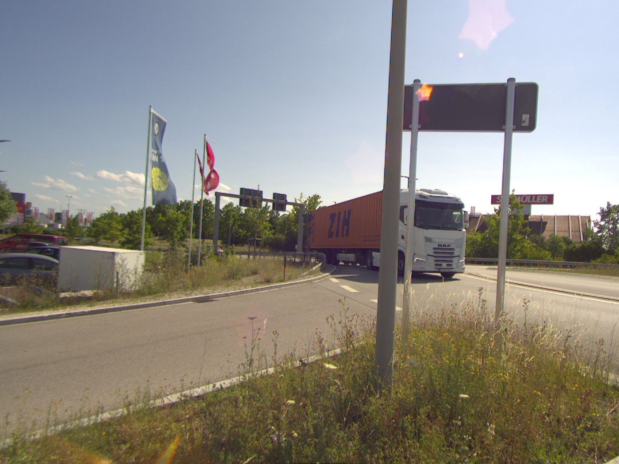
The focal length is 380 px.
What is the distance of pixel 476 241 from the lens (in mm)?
49548

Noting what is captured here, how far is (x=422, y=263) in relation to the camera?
15.8m

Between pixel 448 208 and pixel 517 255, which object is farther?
pixel 517 255

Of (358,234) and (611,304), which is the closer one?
(611,304)

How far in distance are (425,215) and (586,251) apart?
4654cm

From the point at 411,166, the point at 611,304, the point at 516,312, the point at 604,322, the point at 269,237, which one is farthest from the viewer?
the point at 269,237

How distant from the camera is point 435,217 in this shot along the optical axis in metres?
17.3

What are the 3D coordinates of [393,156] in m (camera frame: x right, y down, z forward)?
(0.69, -0.60, 3.11)

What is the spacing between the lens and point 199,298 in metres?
8.89

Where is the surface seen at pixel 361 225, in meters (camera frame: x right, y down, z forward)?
(2.94, -0.35, 21.33)

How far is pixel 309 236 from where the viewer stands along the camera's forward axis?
30.1 m

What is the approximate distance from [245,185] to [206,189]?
23773mm

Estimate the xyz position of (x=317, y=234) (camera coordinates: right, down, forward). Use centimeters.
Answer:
(61, 20, 2826)

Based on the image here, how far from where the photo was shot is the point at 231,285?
34.2 ft

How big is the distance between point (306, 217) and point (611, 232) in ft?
163

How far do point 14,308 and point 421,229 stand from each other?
13346 mm

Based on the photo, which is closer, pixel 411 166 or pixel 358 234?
pixel 411 166

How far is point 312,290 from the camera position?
34.6 feet

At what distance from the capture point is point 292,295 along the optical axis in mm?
9443

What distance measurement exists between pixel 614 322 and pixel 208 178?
64.3 ft

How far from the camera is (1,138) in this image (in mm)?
26851

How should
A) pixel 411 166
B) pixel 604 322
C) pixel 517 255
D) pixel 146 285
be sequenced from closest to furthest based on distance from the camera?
pixel 411 166 < pixel 604 322 < pixel 146 285 < pixel 517 255

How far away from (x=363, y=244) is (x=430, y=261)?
573cm
